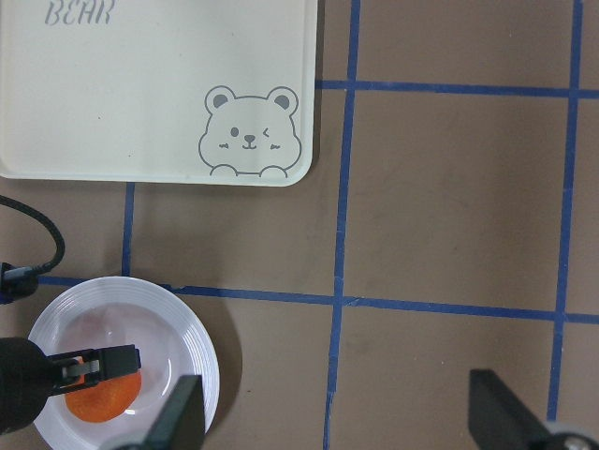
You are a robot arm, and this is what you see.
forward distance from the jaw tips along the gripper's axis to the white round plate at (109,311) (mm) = 317
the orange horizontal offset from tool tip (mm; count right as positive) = -215
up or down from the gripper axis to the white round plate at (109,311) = down
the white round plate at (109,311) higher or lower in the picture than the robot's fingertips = higher
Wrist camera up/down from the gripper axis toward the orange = down
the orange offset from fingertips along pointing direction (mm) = 259
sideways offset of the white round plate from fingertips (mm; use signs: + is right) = -227
